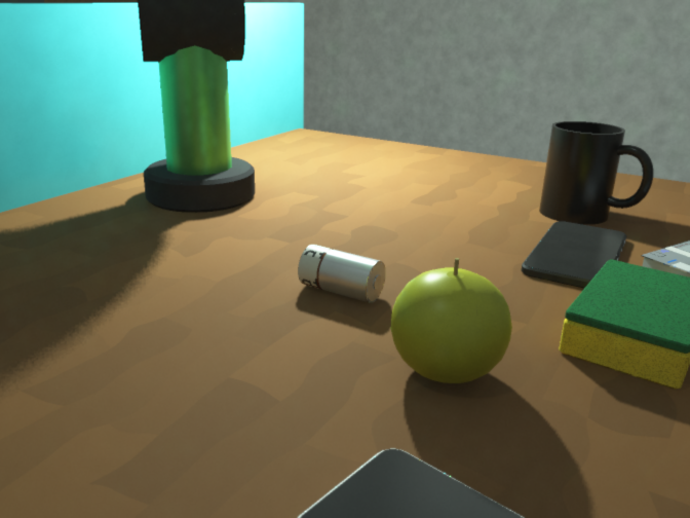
Can you tell me which is farther away, the phone seen at (573, 253) or the battery seen at (342, 272)? Answer: The phone.
Can you tell me which is farther away, the mug seen at (587, 172) or the point at (449, 356)? Answer: The mug seen at (587, 172).
Can you tell me which is farther away, the point at (653, 284) or the point at (561, 239)? Answer: The point at (561, 239).
Can you tell me which is farther away, the point at (625, 286) or the point at (583, 213)? Answer: The point at (583, 213).
Can you tell me which is farther away, the point at (437, 496) or the sponge seen at (638, 322)? Answer: The sponge seen at (638, 322).
